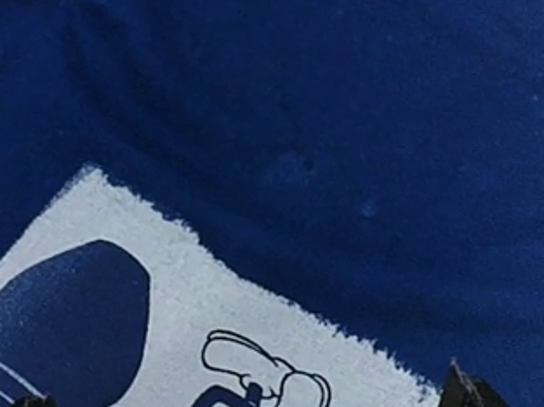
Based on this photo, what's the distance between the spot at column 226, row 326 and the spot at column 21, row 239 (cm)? 8.2 centimetres
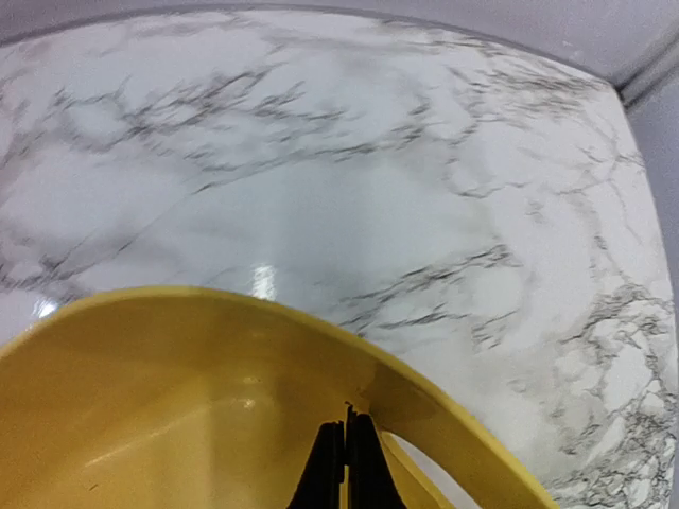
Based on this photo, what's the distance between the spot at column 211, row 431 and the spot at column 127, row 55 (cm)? 23.6 centimetres
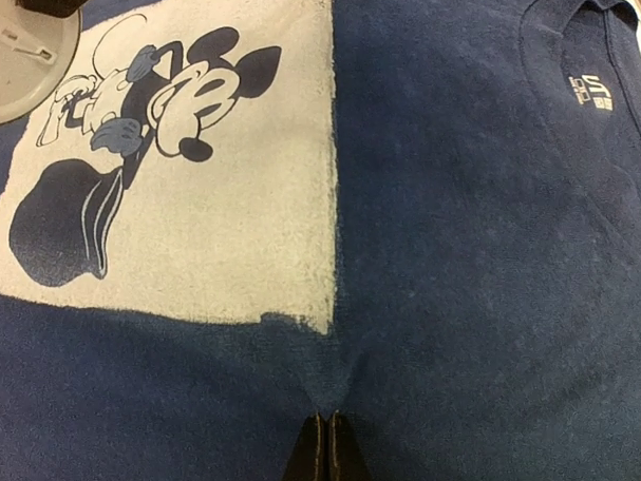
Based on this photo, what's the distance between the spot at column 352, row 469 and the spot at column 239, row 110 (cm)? 12.4 centimetres
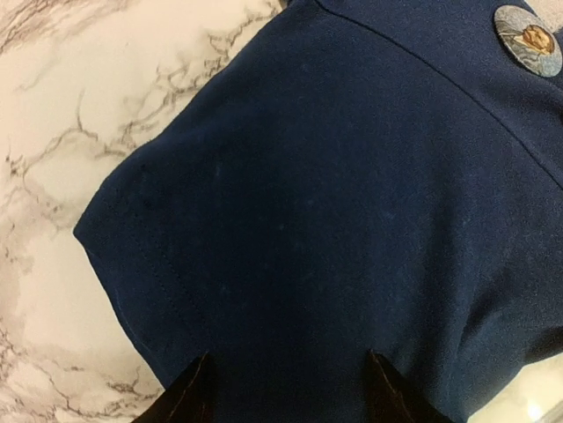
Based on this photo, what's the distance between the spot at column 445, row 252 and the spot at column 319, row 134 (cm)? 5.8 centimetres
